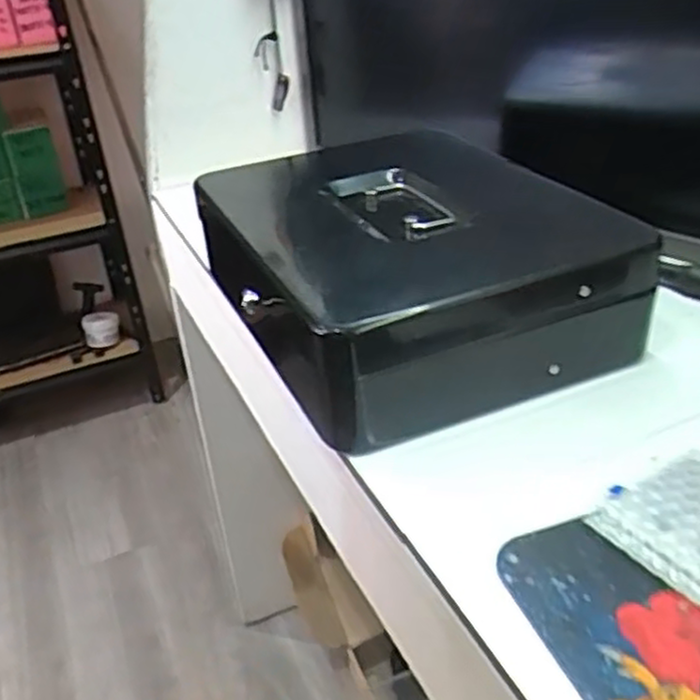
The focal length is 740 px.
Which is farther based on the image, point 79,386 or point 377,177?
point 79,386

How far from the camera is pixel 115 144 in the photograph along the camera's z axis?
5.803 ft

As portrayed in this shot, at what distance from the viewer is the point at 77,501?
1.61 meters

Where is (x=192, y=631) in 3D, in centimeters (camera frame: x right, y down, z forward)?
(-28.8, 51.5, 136.2)

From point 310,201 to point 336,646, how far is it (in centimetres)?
91.1

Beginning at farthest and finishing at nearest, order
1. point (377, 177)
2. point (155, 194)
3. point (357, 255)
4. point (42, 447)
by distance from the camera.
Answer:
point (42, 447) > point (155, 194) > point (377, 177) > point (357, 255)

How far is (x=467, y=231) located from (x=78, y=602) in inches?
50.43

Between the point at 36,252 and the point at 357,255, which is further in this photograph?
the point at 36,252

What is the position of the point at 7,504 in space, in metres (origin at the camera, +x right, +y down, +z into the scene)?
(-0.764, 0.344, 1.658)

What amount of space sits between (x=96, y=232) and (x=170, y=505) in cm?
61.4

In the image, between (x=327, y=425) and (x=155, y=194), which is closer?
(x=327, y=425)

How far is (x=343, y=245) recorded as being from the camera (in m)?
0.48

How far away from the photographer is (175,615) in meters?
1.39

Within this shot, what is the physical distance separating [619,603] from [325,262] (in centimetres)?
25.5

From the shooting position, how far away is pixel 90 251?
165.1 cm

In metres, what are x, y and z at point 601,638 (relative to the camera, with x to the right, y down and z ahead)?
(0.109, 0.125, 0.323)

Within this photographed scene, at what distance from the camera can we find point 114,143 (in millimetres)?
1770

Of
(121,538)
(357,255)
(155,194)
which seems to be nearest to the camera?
(357,255)

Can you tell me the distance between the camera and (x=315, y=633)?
1.26m

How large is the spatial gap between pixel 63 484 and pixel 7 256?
51.5 cm

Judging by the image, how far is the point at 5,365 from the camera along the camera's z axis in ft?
5.97

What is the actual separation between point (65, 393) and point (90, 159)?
22.36 inches

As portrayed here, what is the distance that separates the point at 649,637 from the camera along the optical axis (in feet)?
1.05
